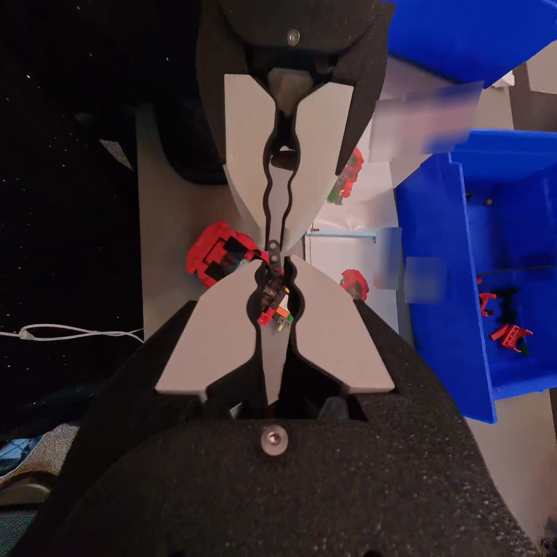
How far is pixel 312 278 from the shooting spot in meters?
0.11

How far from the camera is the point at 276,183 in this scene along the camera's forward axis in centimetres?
29.2

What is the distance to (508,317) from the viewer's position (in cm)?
33.9

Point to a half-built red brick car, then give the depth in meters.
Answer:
[220, 256], 0.245 meters

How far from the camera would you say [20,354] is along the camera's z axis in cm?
20.1

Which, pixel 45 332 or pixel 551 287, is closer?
pixel 45 332

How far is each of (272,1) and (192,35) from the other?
5.37 inches

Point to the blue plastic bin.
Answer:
(437, 301)

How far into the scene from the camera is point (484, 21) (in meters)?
0.28

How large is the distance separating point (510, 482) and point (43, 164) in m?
0.67

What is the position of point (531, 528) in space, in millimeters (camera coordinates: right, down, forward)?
(361, 358, 334)

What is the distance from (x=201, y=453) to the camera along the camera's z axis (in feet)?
0.16

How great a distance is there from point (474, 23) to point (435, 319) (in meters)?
0.36

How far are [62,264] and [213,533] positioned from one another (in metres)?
0.27

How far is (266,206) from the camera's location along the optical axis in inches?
5.62

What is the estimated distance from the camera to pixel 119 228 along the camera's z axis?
256mm

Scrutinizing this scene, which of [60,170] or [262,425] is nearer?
[262,425]

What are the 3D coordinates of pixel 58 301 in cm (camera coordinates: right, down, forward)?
(-20.5, 2.2, 21.8)

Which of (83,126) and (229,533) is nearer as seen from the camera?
(229,533)
